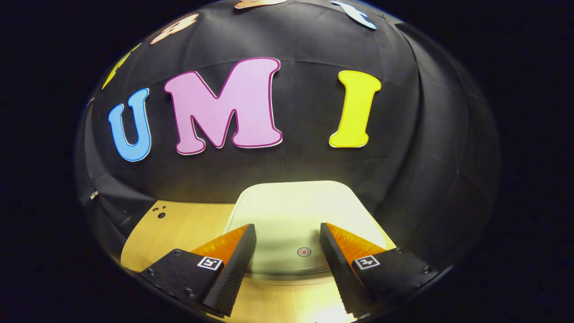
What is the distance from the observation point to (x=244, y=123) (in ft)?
1.21

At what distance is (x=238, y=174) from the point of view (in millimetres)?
471

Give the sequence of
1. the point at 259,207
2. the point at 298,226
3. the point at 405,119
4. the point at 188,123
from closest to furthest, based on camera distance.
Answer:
the point at 298,226, the point at 259,207, the point at 188,123, the point at 405,119

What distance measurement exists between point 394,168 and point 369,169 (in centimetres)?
17.1

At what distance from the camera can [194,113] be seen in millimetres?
323

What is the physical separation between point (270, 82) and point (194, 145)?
306 millimetres

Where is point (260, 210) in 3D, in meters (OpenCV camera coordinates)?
(-0.039, 0.074, 0.200)

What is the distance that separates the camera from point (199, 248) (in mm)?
79

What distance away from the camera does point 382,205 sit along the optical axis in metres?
0.65

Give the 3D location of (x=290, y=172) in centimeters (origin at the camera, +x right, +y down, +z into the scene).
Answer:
(1.1, 2.4, 48.7)

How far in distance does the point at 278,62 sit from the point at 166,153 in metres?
0.48

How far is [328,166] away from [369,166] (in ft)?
0.61

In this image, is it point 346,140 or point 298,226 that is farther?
point 346,140

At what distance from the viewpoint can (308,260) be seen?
0.12 meters

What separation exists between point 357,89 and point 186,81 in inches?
19.53

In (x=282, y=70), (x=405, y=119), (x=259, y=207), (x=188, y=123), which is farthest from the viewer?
(x=405, y=119)

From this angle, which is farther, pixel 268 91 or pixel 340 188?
pixel 268 91

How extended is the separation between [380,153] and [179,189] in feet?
2.79

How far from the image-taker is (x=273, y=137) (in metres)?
0.41

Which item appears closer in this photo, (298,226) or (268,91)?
(298,226)

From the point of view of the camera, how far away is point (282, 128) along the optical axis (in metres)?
0.39

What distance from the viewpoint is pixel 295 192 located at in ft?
0.81

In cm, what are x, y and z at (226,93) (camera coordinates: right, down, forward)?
(-16.0, -21.6, 31.0)
